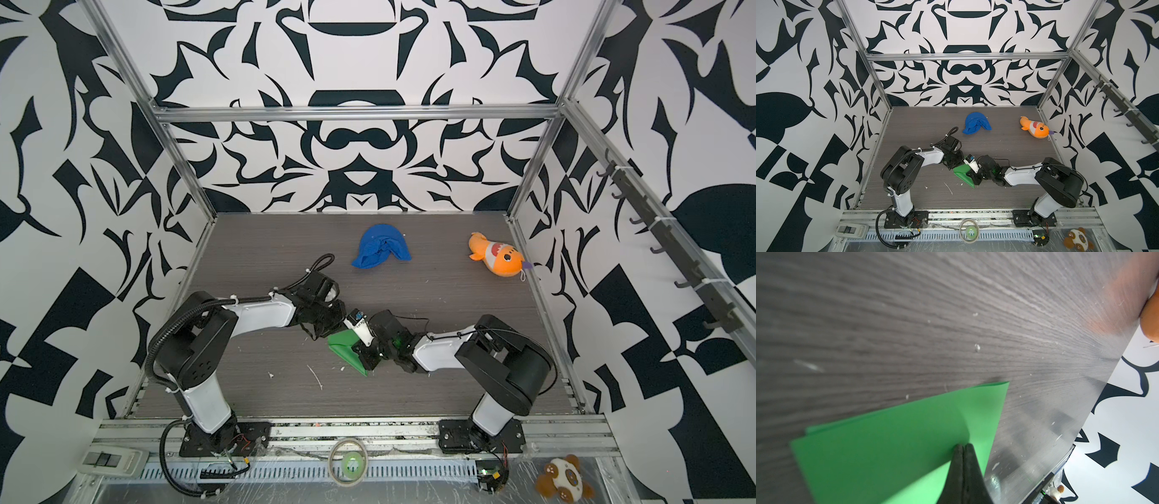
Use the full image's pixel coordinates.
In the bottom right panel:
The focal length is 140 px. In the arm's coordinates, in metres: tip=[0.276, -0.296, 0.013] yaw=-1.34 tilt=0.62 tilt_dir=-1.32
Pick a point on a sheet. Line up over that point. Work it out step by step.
Sheet: pixel (896, 443)
Spot straight below the gripper: (957, 450)
Offset right in the image ≈ -0.035 m
Offset up in the image ≈ 0.032 m
Image right, in the arm's axes = (cos(yaw), sin(yaw)) = (cos(-1.34), sin(-1.34)) = (0.229, -0.973)
Image up, in the arm's axes = (-sin(yaw), cos(yaw)) = (0.973, 0.229)
Move = offset right * image right + offset up * image up = -0.035 * (0.229, -0.973) + 0.032 * (0.973, 0.229) = (0.023, 0.041) m
Target = tip + move = (0.276, -0.296) + (0.023, 0.041) = (0.299, -0.255) m
Distance to move = sqrt(0.023^2 + 0.041^2) = 0.047 m
Lined up before the move (within 0.02 m)? 0.047 >= 0.02, so no
